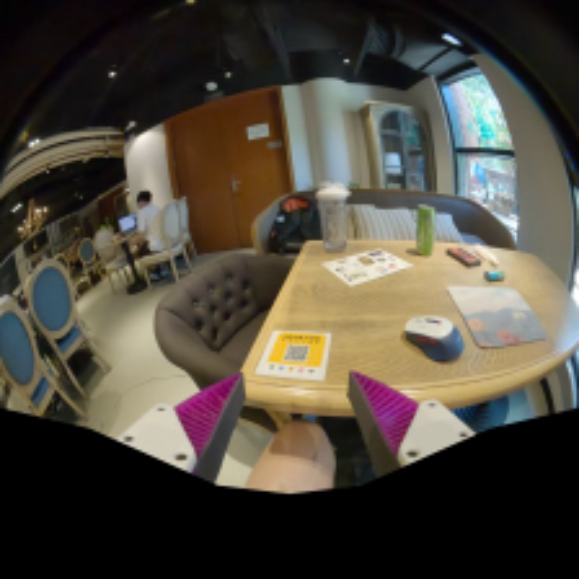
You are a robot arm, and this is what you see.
From where the picture was taken, the white mouse located at 430,329 is about 28.9cm away.
The knee located at 290,461 is at a depth of 33.8cm.
The sofa located at 389,223 has a depth from the camera of 132.8cm.
The range offset of the grey tufted armchair located at 213,306 beyond the bottle located at 422,231 is 21.1cm.
The camera is separated from the yellow-and-white card located at 295,355 by 33.8cm.
